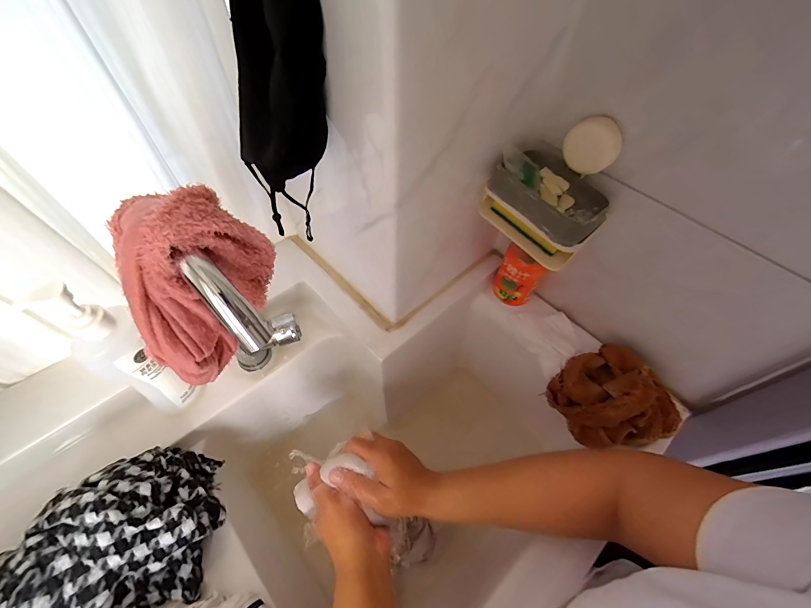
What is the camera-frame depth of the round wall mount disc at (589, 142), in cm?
37.4
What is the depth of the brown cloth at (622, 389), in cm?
47.0
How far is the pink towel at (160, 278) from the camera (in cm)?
28.0
